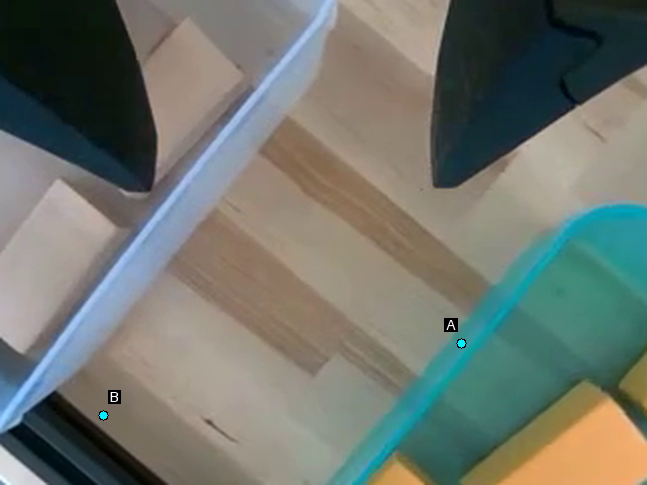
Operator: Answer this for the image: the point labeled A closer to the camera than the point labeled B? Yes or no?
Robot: yes
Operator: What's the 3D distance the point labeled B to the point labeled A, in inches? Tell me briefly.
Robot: 5.7 inches or so.
